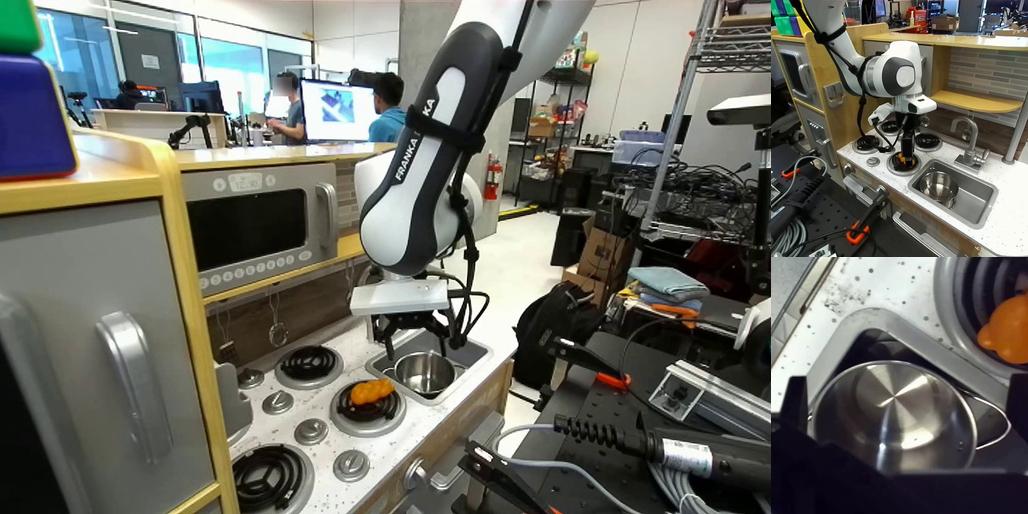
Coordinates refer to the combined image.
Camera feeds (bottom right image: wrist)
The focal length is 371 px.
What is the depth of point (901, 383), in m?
0.29
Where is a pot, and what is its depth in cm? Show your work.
Location: (886, 412)
Opposite edges: (827, 384), (973, 454)
Size in pixels = sqrt((973 - 827)**2 + (454 - 384)**2) = 162 px
Physical size ~ 12.0 cm
Depth = focal length * physical size / size in pixels = 371 * 12.0 / 162 = 27.5 cm
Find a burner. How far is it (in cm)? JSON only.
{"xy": [988, 278], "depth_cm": 21.9}
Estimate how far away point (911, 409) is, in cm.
29.9
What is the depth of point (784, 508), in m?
0.11
